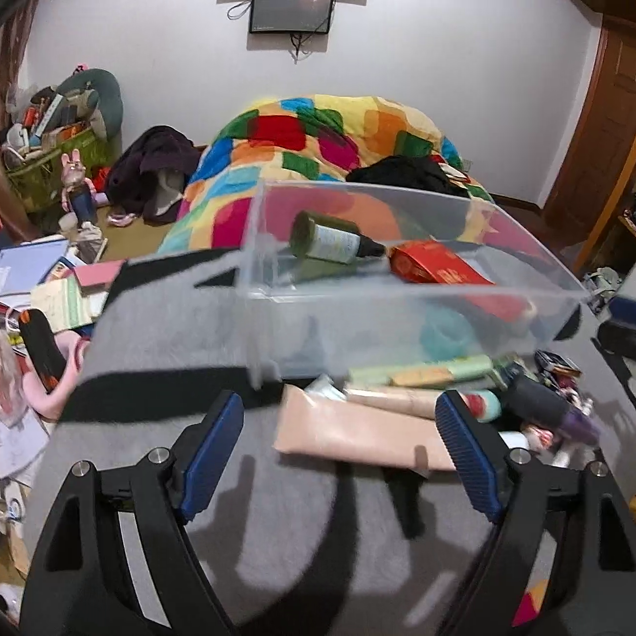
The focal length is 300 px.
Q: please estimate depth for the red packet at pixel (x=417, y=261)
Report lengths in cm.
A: 25.8 centimeters
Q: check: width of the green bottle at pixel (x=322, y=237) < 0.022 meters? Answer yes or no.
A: no
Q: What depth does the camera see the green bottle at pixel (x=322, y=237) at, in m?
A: 0.240 meters
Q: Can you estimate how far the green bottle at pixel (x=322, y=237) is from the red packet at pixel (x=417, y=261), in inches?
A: 3.4 inches
